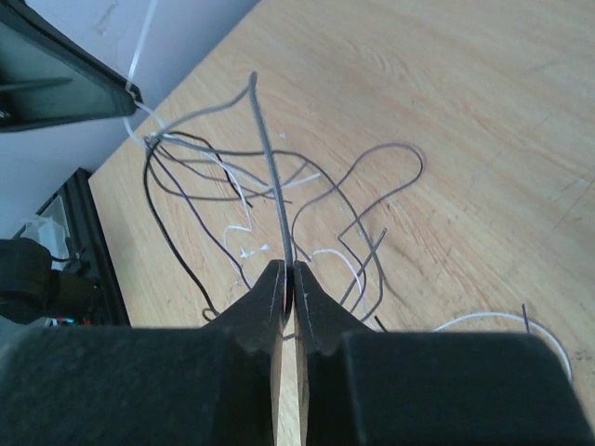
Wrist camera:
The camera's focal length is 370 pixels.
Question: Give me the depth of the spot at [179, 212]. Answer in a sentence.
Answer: It's roughly 20.2 inches from the lens.

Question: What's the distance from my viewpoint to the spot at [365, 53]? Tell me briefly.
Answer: About 18.0 inches.

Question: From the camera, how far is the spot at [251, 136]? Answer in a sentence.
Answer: The spot at [251, 136] sits about 19.8 inches away.

